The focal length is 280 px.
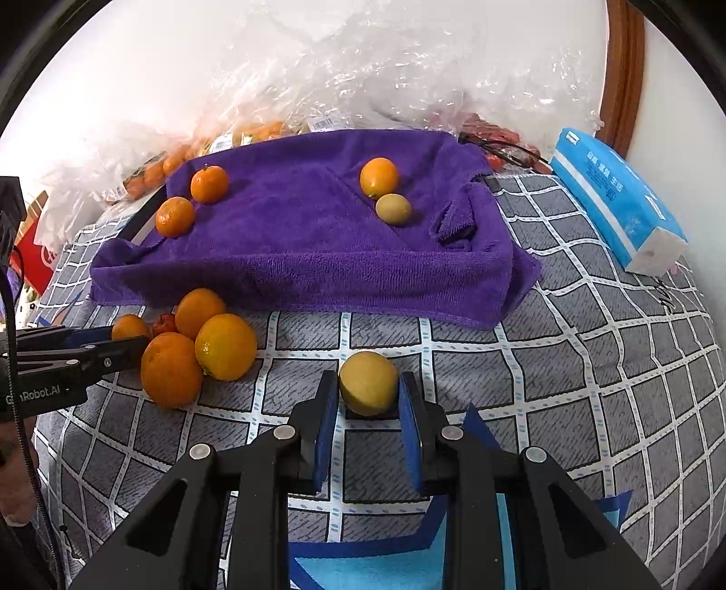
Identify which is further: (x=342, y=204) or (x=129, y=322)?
(x=342, y=204)

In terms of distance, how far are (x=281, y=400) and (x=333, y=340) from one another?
0.137 ft

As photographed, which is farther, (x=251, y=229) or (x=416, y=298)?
(x=251, y=229)

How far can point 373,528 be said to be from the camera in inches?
3.42

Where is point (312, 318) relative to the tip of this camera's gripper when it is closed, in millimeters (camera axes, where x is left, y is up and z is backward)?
(32, 31, -23)

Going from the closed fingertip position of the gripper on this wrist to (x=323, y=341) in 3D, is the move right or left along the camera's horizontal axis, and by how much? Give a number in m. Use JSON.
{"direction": "left", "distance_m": 0.025}

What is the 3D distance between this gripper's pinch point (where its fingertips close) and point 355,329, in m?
0.032

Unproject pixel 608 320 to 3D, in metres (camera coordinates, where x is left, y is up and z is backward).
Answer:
(-0.147, -0.007, -0.126)

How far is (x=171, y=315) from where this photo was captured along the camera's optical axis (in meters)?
0.144

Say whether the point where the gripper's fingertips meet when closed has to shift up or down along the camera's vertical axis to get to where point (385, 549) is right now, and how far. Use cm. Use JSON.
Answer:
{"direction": "down", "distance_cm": 5.8}

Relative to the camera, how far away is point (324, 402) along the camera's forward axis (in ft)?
0.297

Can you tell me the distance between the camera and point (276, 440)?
7.0 cm

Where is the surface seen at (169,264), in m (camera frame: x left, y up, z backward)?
(0.125, 0.028, -0.142)

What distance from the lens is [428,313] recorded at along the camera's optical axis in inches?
5.56

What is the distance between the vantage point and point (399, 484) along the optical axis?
0.100 m

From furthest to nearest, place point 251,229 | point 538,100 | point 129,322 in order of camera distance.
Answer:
1. point 538,100
2. point 251,229
3. point 129,322

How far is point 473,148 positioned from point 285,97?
0.859 ft

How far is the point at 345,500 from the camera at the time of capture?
9.6 cm

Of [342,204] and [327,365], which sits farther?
[342,204]

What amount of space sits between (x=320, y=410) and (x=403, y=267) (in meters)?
0.074

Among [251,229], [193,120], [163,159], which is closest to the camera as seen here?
[251,229]

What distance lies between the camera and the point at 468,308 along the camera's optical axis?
0.134 m

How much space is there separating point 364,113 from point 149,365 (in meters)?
0.324

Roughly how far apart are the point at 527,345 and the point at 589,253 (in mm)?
108

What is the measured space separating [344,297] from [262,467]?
97mm

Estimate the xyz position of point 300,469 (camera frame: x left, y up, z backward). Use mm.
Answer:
(18, -43, -64)

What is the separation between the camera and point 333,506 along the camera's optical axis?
0.095 meters
